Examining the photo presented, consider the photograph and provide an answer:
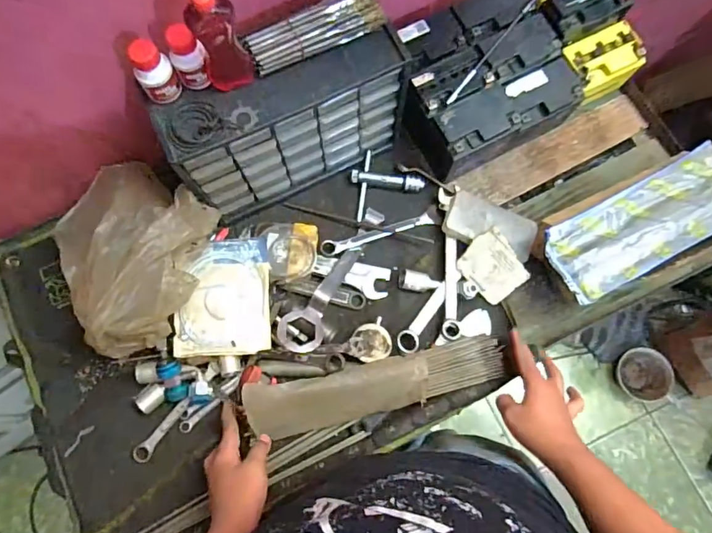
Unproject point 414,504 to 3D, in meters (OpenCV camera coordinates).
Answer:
(0.042, 0.171, 0.347)

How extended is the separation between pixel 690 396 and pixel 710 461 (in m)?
0.173

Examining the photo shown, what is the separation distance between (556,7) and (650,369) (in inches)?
43.45

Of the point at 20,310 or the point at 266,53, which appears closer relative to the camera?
the point at 266,53

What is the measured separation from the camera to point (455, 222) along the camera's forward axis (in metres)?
0.690

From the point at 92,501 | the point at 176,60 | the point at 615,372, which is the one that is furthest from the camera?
the point at 615,372

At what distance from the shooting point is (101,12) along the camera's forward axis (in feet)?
1.626

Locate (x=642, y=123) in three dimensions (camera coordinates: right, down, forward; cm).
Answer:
(44.5, -22.2, 76.8)

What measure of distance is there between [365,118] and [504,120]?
19.1cm

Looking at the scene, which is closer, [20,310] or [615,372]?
[20,310]

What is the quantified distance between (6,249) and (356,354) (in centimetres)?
53.5

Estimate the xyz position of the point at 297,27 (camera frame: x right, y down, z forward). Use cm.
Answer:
(-6.5, -26.6, 53.2)

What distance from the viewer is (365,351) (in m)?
0.646

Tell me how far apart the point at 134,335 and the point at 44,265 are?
27.3 centimetres

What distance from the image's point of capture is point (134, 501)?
2.028ft

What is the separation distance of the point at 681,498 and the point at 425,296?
1125 millimetres

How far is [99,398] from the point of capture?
2.170 ft

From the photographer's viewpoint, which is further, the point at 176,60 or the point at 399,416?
the point at 399,416

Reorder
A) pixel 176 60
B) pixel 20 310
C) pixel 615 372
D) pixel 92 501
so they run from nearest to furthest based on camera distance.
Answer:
pixel 176 60, pixel 92 501, pixel 20 310, pixel 615 372

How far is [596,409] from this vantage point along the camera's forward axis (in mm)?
1408

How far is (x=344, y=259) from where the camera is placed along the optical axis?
69.8 cm

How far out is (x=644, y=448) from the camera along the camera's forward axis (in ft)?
4.397

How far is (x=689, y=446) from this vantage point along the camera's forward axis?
1.335 m
